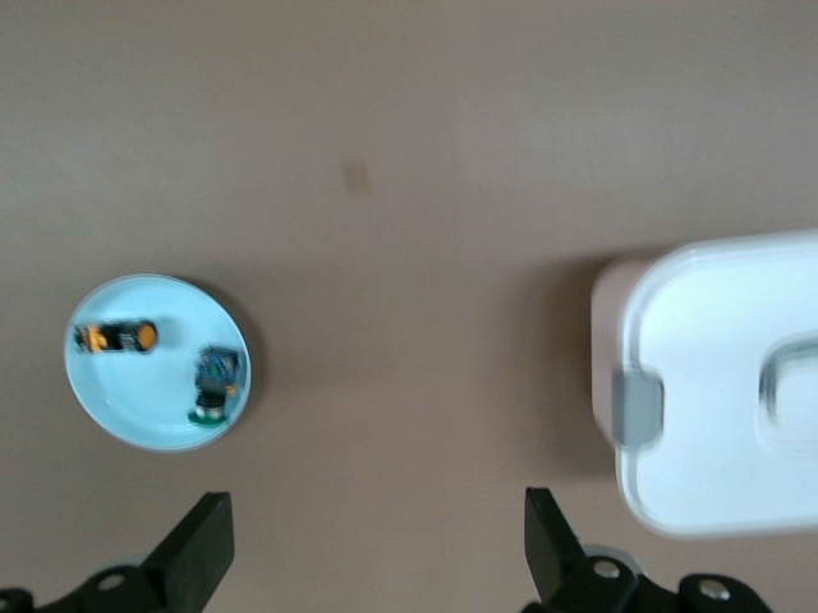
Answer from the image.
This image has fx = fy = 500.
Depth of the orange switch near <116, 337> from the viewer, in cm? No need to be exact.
48 cm.
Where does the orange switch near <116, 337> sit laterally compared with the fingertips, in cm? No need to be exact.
Left: 28 cm.
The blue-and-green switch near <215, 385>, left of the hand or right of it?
Left.
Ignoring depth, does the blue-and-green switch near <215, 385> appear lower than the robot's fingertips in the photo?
No.
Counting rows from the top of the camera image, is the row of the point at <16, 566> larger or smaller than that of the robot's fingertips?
Larger.
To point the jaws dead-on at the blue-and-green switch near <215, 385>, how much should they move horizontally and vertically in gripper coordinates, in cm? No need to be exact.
Left: 19 cm and down: 4 cm.
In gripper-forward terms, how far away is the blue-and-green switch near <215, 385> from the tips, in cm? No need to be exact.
33 cm.
